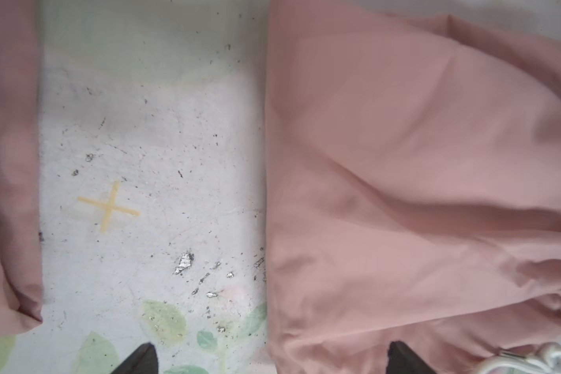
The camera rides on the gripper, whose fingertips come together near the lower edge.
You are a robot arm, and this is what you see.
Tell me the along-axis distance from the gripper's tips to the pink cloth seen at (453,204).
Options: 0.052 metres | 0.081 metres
0.081 metres
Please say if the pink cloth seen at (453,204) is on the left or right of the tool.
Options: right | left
right
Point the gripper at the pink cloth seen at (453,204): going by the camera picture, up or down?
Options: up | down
up
